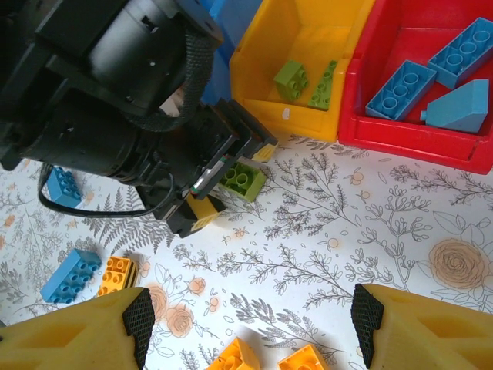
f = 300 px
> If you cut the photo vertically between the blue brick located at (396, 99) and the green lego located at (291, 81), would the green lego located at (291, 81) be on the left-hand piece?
yes
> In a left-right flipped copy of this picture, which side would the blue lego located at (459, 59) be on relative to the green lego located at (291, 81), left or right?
left
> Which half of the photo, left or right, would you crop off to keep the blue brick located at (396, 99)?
left
